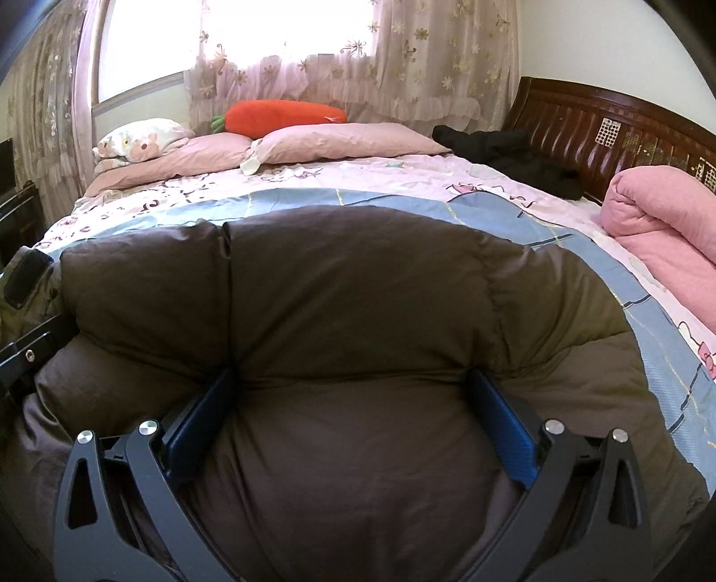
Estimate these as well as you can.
- the carrot plush @ column 282, row 116 behind the jacket @ column 358, row 291 (depth) (centimetres): 74.9
- the black garment @ column 514, row 156 behind the spot at column 448, row 303 (depth) (centimetres): 57.1
- the spot at column 492, row 177 behind the spot at column 336, row 378 (depth) (centimetres): 56.2
- the spot at column 421, row 102 behind the spot at column 349, row 445 (depth) (centimetres): 93.1
- depth of the spot at column 293, row 500 (centimetres): 6.9
- the spot at column 380, row 72 z-depth (centimetres): 92.1
